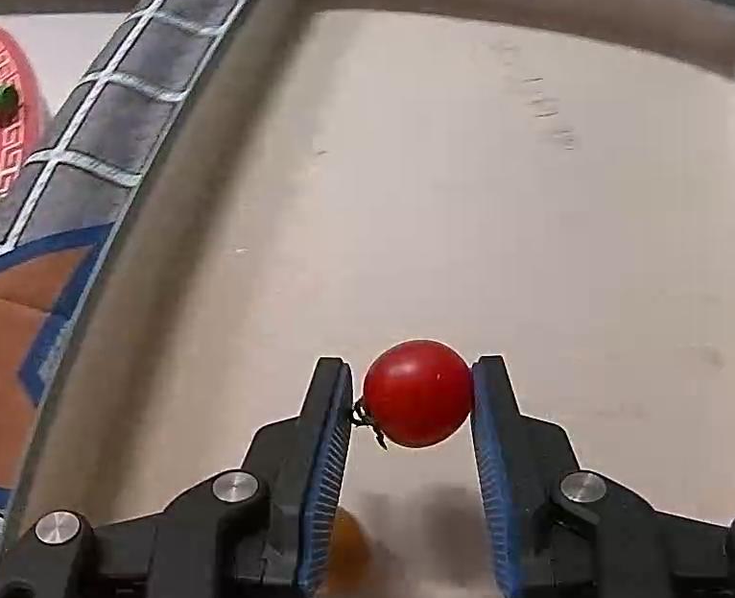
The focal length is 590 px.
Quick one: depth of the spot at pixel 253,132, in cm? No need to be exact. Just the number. 21
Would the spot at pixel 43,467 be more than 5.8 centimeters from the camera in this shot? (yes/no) Yes
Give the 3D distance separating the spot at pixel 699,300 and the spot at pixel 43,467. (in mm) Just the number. 194
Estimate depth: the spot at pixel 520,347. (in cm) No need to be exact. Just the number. 17
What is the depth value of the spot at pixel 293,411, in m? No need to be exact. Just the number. 0.16
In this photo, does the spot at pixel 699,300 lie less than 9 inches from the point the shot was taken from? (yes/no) Yes
